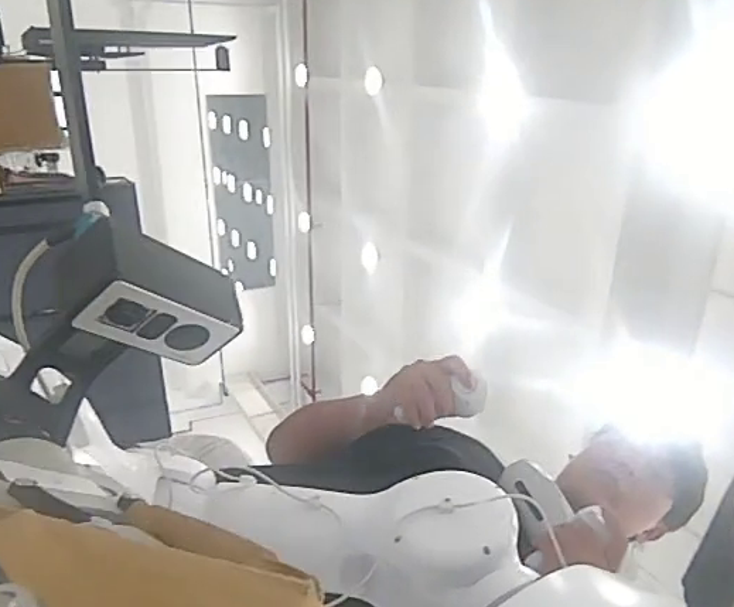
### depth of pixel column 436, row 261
692.7 centimeters

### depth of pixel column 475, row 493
55.7 centimeters

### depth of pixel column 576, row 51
573.6 centimeters

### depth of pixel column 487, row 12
632.1 centimeters

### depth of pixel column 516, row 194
621.6 centimeters

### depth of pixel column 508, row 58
619.7 centimeters

